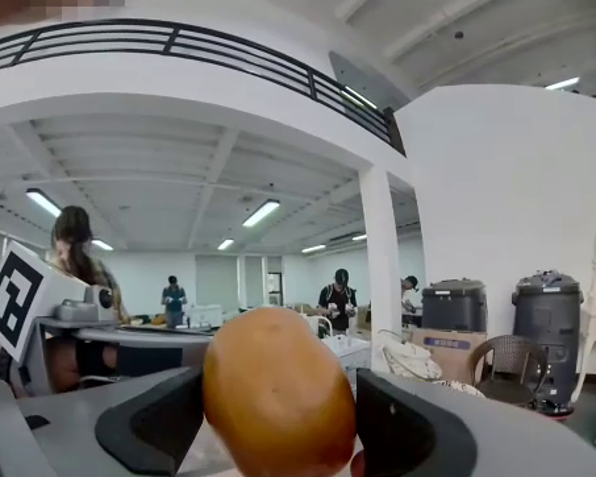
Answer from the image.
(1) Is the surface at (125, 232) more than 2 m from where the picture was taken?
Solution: yes
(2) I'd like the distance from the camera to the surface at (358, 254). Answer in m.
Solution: 6.03
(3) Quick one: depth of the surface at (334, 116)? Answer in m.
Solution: 1.86
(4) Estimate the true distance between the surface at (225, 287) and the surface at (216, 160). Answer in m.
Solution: 4.51
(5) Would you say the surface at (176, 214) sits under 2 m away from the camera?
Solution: no
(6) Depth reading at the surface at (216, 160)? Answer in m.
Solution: 1.95
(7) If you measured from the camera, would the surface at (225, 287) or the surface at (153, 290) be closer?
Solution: surface at (153, 290)
